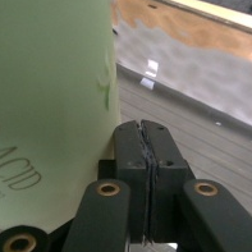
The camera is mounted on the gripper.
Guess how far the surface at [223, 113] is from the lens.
The camera is 8.2 in from the surface at [223, 113].
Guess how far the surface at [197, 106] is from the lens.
The camera is 8.4 in from the surface at [197, 106].
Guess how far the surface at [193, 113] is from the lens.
The camera is 8.3 in from the surface at [193, 113].
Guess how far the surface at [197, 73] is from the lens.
The camera is 7.7 in from the surface at [197, 73].
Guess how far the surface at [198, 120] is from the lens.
The camera is 8.2 in from the surface at [198, 120].
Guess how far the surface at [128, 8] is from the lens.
The camera is 7.2 in from the surface at [128, 8].
